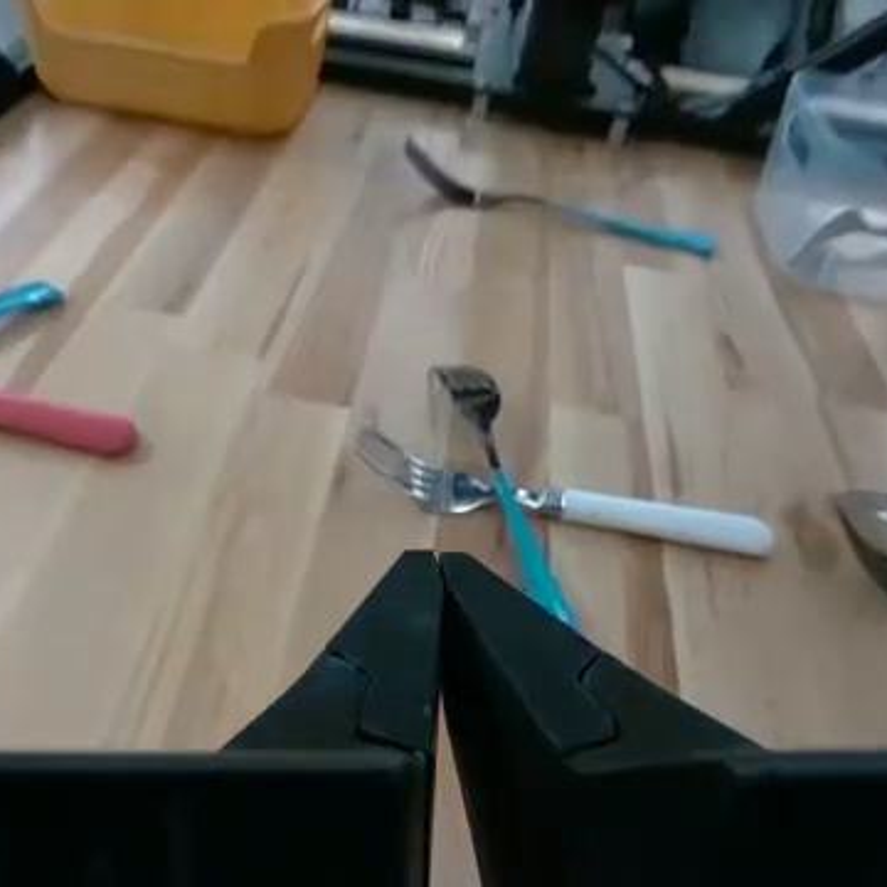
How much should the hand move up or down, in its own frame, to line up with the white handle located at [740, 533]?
The gripper should go 81 millimetres down.

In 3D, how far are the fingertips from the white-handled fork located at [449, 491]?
Distance is 211 millimetres.

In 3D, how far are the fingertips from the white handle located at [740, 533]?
Distance is 243 millimetres.

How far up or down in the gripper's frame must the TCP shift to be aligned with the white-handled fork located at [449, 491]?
You'd move 69 millimetres down.

